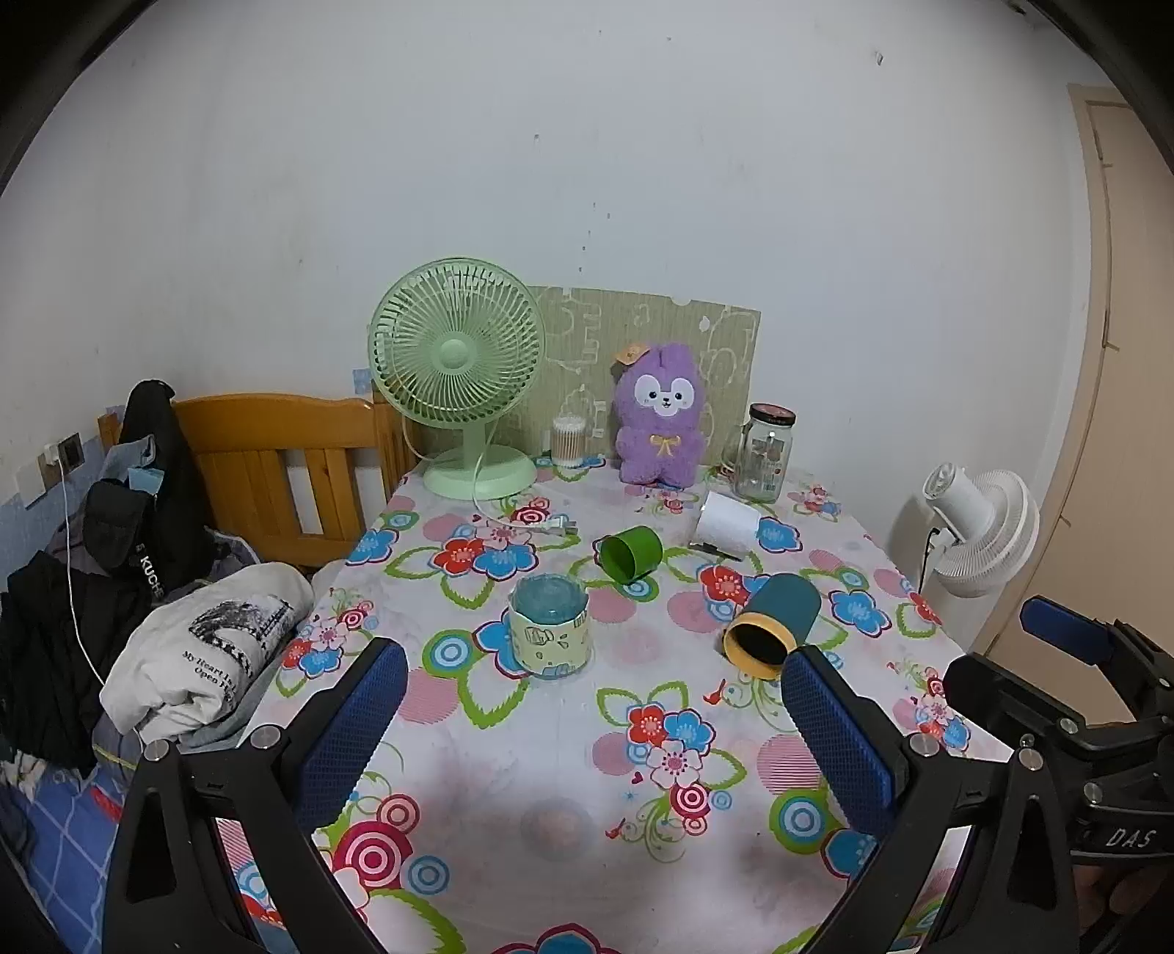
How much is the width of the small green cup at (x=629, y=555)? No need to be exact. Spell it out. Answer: Five centimetres.
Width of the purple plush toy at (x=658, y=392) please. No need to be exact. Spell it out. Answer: Twelve centimetres.
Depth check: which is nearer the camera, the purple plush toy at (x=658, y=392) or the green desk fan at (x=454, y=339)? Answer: The green desk fan.
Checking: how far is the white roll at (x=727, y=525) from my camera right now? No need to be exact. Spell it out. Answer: Fifty-one centimetres.
